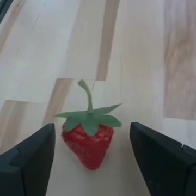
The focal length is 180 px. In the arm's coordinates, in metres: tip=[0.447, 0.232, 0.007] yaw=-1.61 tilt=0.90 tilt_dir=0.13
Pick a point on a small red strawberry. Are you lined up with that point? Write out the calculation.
Small red strawberry: pixel (88, 140)
Where the gripper would land if lowered straight down: (93, 129)
Error right in the image ≈ -0.002 m
Error up in the image ≈ -0.011 m
Image right, in the arm's axes = (cos(yaw), sin(yaw)) = (cos(-1.61), sin(-1.61)) = (-0.039, -0.999)
Image up, in the arm's axes = (-sin(yaw), cos(yaw)) = (0.999, -0.039)
Move = error right × image right + error up × image up = -0.002 × (-0.039, -0.999) + (-0.011) × (0.999, -0.039) = (-0.011, 0.002) m
Goal = tip + move = (0.447, 0.232) + (-0.011, 0.002) = (0.436, 0.234) m
Length of the move = √((-0.011)² + 0.002²) = 0.011 m
Lined up (within 0.02 m)? 0.011 < 0.02, so yes
